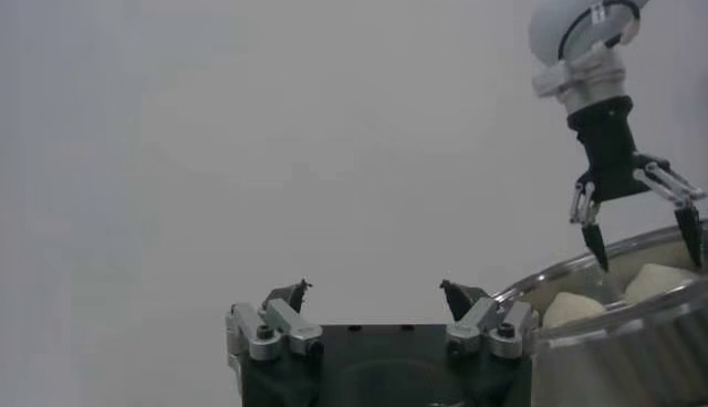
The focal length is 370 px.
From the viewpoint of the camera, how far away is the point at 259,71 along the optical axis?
2.443 ft

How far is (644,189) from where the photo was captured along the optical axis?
0.395 metres

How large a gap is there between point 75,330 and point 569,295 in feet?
2.599

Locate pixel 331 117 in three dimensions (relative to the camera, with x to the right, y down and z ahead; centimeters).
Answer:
(-4.7, -18.7, 74.7)

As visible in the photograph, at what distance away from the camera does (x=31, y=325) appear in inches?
24.93

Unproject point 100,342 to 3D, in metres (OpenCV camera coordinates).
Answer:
(-0.450, 0.235, 0.640)

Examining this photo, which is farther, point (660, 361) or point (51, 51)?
point (51, 51)

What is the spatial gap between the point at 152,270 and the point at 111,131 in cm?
28.2

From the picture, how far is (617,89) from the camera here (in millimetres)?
405

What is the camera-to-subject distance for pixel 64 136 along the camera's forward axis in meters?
0.684

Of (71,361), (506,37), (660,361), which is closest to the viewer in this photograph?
(660,361)

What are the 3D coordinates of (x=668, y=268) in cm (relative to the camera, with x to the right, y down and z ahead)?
(36.6, 6.8, 42.1)

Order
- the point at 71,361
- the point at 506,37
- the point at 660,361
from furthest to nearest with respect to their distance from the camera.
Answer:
the point at 506,37
the point at 71,361
the point at 660,361

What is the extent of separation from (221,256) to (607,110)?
2.068 ft

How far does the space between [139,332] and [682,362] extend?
28.94 inches

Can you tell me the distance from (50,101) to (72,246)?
28.1 centimetres

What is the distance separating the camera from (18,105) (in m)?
0.675

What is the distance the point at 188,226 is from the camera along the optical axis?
0.682 meters

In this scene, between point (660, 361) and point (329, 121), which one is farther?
point (329, 121)

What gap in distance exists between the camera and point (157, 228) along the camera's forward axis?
67.6 centimetres

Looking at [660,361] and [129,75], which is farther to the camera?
[129,75]

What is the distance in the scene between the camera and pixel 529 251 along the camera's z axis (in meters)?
0.731

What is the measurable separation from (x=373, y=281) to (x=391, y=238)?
0.091 m
